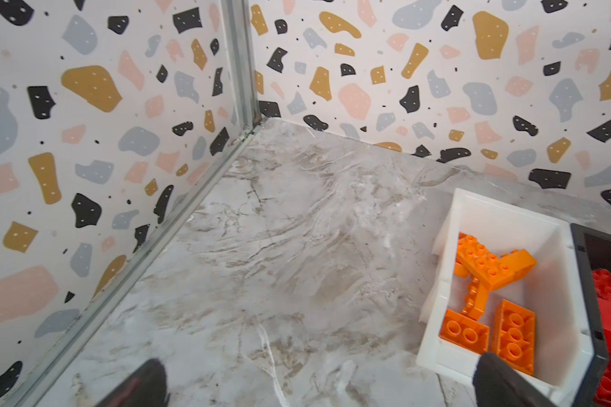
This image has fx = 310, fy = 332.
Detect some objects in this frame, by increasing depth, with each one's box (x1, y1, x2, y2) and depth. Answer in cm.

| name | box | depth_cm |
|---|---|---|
| orange toy brick | [490, 300, 535, 375] | 30.5 |
| orange toy brick | [440, 309, 489, 354] | 31.1 |
| orange toy brick | [462, 282, 489, 320] | 32.0 |
| orange toy brick | [456, 236, 516, 290] | 33.6 |
| orange toy brick | [499, 249, 537, 281] | 35.3 |

